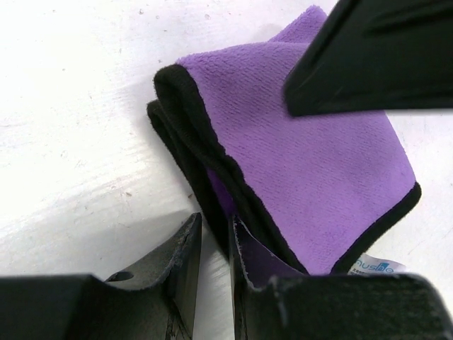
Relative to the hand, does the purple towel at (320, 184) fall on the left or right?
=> right
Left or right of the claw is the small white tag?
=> right
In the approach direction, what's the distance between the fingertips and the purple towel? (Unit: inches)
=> 0.8 inches
